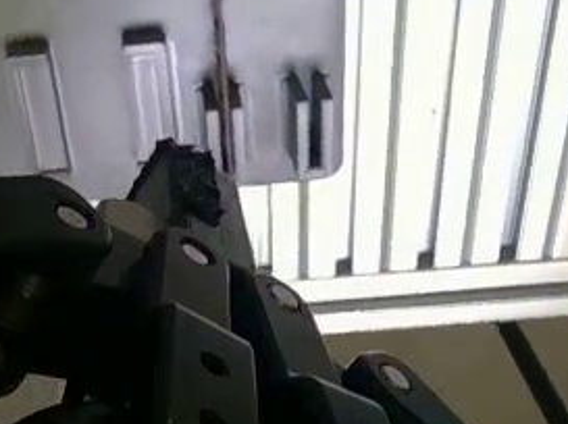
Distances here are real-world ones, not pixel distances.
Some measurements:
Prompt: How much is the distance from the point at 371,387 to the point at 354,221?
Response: roughly 28.3 cm

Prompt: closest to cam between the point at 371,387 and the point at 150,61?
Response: The point at 371,387 is closest.

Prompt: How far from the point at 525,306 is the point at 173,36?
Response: Roughly 22.7 cm in a straight line.

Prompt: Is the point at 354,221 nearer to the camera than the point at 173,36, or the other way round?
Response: The point at 173,36 is nearer.

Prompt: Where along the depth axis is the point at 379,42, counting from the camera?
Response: The point at 379,42 sits about 35.0 cm away.

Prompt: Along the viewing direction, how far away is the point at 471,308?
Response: It's 42.9 cm away.

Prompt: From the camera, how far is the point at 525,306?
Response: That's 43.2 cm.

